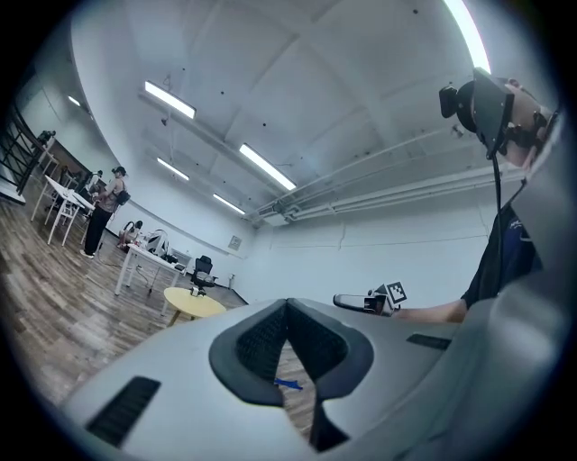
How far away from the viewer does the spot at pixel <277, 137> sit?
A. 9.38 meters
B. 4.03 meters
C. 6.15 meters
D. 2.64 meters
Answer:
D.
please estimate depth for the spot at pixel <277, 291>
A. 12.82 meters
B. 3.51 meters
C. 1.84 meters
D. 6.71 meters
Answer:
B.
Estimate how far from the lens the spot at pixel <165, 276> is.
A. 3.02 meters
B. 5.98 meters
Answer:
A.
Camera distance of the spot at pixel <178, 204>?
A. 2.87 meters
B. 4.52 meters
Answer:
B.
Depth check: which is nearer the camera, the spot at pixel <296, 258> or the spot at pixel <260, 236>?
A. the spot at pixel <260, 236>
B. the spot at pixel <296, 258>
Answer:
B.
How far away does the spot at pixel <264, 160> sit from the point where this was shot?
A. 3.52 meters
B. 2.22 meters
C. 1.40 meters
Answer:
B.
